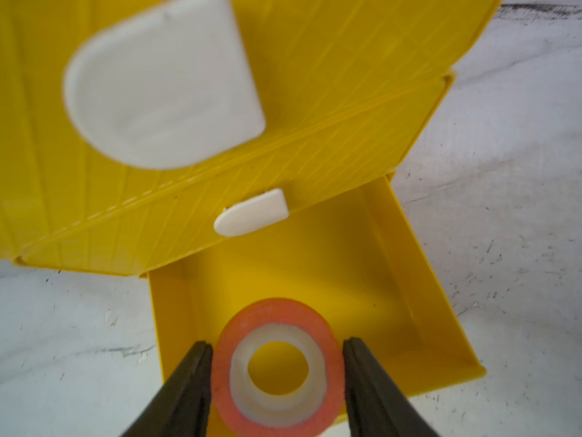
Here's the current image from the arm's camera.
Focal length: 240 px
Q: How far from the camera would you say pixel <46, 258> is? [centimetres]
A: 9.7 centimetres
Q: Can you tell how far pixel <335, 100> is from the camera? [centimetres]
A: 8.0 centimetres
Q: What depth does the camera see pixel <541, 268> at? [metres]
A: 0.210 metres
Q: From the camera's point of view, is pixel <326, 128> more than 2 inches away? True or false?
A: true
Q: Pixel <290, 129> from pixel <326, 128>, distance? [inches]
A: 0.6 inches
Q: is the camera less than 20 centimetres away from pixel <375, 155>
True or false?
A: true
